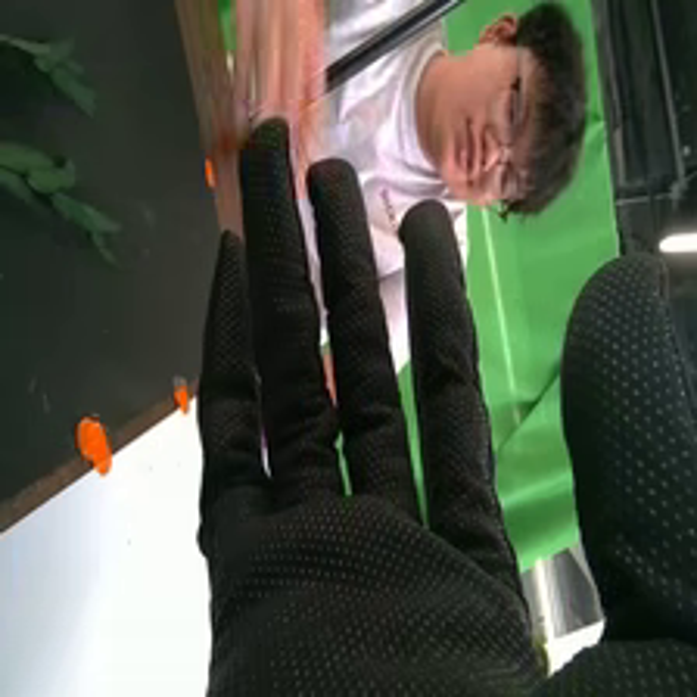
Pixel (42, 399) is how far from the camera? Tell me briefly.

Depth: 0.176 m.

how far between pixel (191, 651) and pixel (132, 353)
Tell me briefly.

That's roughly 0.124 m.

What's the camera depth reading for pixel (126, 427)? Tell me briefly.

It's about 0.224 m away.

Distance to pixel (511, 434) exceeds distance to pixel (132, 353) by how much? Tell me briefly.

1.301 m, approximately.

Give the depth of pixel (191, 651) relative to the camera. Tell me briefly.

Estimated at 0.245 m.

Compute the depth of pixel (150, 272) in camera coordinates. Tell me briefly.

Maybe 0.272 m.

Estimate the distance between the camera and pixel (533, 524). Tell me briefly.

Close to 1.589 m.

